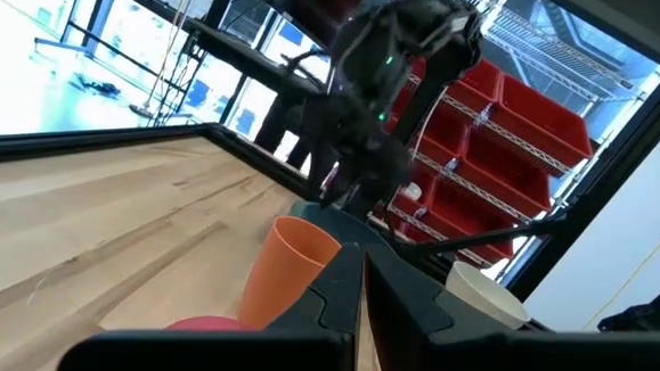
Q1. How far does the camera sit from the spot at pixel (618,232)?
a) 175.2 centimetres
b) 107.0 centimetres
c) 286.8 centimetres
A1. a

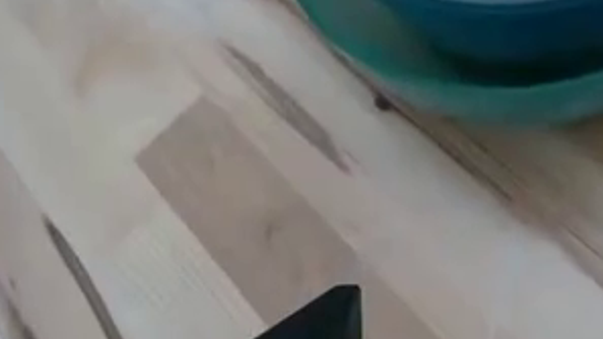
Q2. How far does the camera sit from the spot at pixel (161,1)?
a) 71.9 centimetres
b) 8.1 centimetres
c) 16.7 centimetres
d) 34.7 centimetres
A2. d

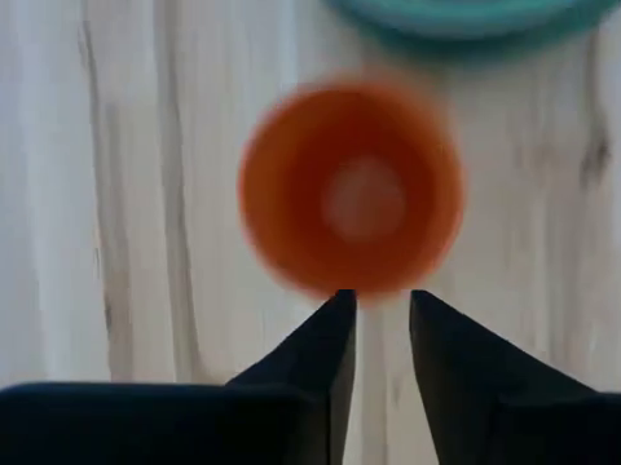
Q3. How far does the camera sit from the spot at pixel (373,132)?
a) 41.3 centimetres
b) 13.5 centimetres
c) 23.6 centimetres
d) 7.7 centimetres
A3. c

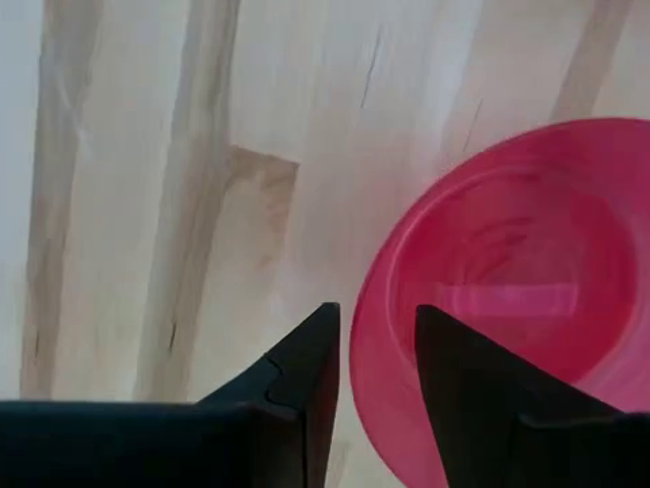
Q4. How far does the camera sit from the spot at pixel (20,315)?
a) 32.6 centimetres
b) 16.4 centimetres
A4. b

